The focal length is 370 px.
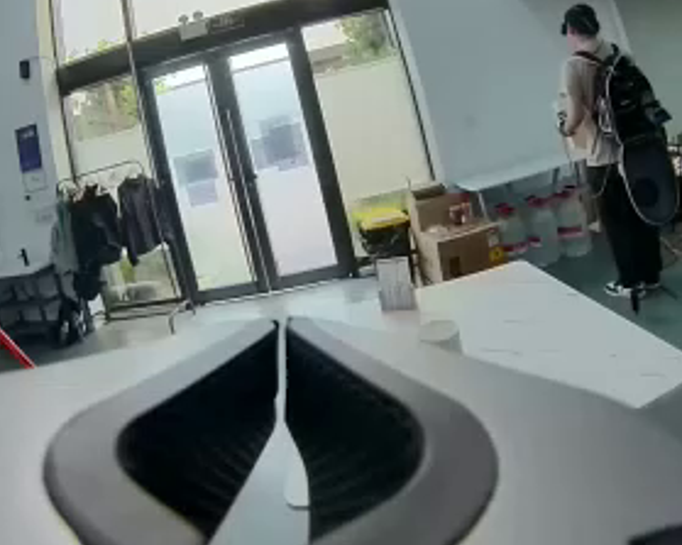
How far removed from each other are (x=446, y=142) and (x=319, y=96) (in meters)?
1.259

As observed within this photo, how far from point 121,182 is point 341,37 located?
97.04 inches

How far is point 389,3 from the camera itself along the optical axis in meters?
2.848

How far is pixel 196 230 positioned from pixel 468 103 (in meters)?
2.832

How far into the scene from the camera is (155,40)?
2815 millimetres

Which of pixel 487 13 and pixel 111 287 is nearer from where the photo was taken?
pixel 487 13

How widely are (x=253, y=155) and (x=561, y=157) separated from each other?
2776mm

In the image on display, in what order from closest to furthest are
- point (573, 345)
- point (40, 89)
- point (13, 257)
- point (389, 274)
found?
point (573, 345) → point (389, 274) → point (40, 89) → point (13, 257)

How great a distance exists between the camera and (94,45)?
283.0 centimetres

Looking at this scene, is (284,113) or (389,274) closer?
(389,274)

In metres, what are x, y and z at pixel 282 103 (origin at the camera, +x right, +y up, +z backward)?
(-0.538, 1.560, -3.181)

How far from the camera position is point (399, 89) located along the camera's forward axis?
3.207 meters

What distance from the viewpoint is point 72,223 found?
2.941 meters

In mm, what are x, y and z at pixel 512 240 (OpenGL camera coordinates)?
(1309, 190, -2803)

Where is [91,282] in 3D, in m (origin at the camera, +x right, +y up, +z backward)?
(-2.376, -0.229, -3.215)

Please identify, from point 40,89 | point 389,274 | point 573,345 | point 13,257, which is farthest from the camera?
point 13,257

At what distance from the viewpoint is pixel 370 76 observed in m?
3.160

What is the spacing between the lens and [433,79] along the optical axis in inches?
114.51

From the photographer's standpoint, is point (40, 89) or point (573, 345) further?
point (40, 89)

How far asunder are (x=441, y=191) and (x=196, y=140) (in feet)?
7.580

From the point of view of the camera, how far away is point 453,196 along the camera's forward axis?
111.54 inches

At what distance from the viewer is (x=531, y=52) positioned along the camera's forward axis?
2.875m

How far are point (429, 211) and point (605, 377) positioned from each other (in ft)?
7.735
